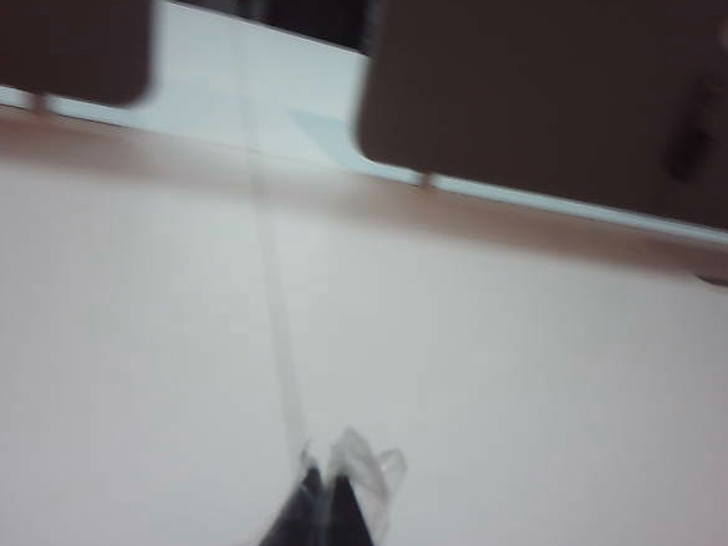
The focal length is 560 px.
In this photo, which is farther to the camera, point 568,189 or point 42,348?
point 568,189

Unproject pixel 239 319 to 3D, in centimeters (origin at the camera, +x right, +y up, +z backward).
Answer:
(-8.2, -3.0, -37.3)

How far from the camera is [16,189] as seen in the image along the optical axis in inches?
16.98

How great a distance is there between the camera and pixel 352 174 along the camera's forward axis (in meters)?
0.644

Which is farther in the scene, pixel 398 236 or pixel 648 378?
pixel 398 236

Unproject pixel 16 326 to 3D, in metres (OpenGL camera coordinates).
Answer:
(-0.191, -0.029, -0.319)

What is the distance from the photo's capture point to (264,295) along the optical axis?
0.403 m

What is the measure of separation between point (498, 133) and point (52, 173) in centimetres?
45.1

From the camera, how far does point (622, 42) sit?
2.010 ft

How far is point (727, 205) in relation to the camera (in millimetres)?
771

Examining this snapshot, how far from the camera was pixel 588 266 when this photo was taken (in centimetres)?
60.2

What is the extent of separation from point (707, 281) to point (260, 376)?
0.571 meters

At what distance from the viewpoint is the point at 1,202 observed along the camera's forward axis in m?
0.413

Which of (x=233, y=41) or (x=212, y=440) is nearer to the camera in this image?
(x=212, y=440)

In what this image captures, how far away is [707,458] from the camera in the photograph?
38.1 centimetres

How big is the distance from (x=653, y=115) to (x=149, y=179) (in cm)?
57.2

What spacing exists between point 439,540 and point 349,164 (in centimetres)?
47.2

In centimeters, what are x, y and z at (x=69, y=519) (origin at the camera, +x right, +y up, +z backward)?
(-12.2, -10.2, -23.9)

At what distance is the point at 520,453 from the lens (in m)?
0.338

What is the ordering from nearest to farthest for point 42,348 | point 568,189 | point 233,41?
point 42,348, point 568,189, point 233,41

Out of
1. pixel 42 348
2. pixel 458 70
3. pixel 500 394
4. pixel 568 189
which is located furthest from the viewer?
pixel 568 189

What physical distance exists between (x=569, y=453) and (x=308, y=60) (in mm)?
902

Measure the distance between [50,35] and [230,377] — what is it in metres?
0.375
